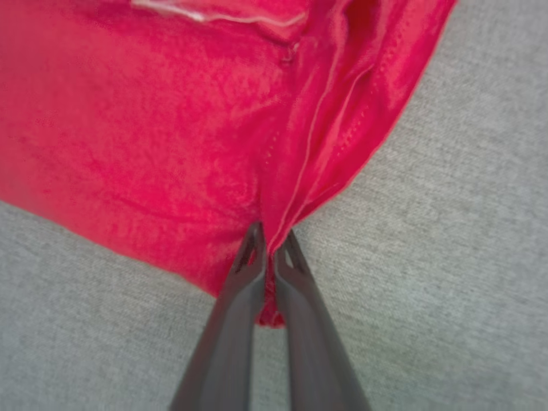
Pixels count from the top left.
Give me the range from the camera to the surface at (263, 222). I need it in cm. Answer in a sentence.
The z-distance from the camera to the surface at (263, 222) is 9 cm.
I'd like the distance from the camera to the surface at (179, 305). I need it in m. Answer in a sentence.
The surface at (179, 305) is at a depth of 0.10 m.
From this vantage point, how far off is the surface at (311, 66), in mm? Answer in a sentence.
The surface at (311, 66) has a depth from the camera of 91 mm.
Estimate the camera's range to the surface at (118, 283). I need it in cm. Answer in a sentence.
From the lens, the surface at (118, 283) is about 10 cm away.
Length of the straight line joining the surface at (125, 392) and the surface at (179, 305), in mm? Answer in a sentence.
distance from the surface at (125, 392) to the surface at (179, 305) is roughly 45 mm
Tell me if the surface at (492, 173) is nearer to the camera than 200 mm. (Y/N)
Y
